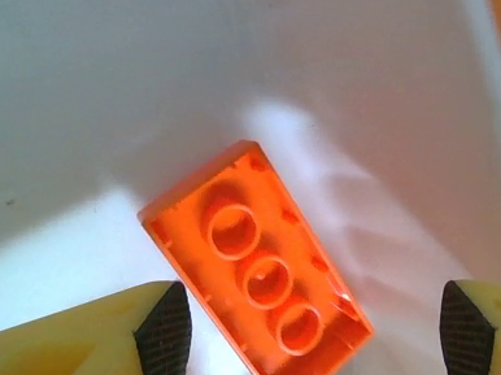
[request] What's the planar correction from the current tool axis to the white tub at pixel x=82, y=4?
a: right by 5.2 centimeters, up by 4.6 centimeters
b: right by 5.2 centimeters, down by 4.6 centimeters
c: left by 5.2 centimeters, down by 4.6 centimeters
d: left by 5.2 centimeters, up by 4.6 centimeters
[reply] d
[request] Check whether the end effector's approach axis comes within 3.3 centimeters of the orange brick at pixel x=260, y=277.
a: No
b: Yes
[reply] b
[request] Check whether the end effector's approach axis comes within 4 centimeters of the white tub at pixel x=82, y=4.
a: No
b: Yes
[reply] a
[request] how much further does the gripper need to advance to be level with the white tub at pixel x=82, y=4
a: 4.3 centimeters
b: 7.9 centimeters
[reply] a
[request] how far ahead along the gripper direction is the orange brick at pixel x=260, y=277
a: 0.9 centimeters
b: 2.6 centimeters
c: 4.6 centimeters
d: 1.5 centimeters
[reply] b
